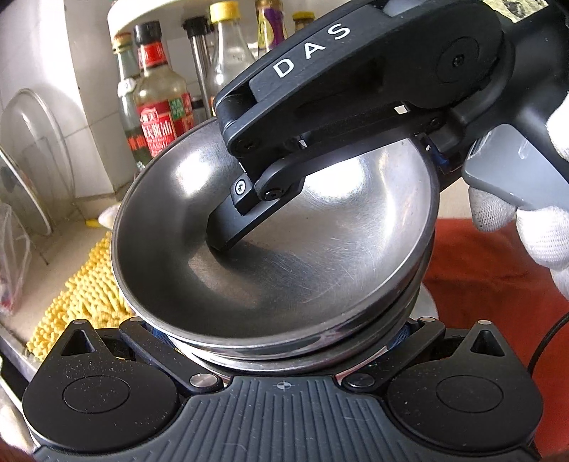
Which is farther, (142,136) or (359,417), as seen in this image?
(142,136)

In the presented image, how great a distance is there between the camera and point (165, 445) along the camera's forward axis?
0.04 m

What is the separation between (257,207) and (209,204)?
41mm

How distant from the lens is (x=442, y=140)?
82 mm

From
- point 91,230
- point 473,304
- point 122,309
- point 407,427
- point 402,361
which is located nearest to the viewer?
point 407,427

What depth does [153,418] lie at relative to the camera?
0.04 meters

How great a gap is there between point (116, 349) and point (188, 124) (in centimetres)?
25.6

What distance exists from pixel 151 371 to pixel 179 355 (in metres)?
0.01

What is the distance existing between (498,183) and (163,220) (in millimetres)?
149

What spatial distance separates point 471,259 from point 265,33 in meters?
0.34

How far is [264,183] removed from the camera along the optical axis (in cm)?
9.6

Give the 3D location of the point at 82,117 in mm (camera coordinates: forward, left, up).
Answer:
(293, 309, 188)

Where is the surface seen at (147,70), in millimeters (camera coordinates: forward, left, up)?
(216, 145, 182)

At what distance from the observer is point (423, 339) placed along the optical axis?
0.07m

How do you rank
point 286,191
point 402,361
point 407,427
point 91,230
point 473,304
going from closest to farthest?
point 407,427 < point 402,361 < point 286,191 < point 473,304 < point 91,230

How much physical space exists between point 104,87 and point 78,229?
254 mm

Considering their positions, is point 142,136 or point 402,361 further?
point 142,136

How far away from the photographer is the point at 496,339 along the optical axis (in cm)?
6.5

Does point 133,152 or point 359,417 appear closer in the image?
point 359,417

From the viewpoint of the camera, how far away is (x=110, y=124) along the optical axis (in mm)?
343

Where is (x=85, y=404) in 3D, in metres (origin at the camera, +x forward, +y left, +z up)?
(0.040, 0.046, -0.039)

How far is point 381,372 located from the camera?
0.06 m

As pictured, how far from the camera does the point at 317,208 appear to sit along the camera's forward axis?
0.14 meters
